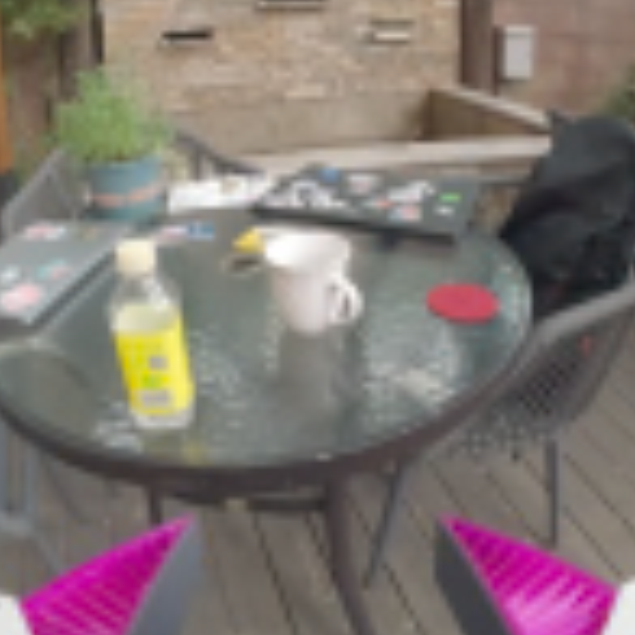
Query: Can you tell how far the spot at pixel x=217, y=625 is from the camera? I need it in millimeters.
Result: 1110
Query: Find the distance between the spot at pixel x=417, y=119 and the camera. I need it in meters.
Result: 4.099
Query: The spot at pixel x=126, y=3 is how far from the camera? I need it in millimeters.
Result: 3079
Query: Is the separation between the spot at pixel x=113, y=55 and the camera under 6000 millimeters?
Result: yes
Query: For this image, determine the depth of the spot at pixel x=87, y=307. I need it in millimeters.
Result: 771
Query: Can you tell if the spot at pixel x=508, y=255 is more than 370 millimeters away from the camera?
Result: yes
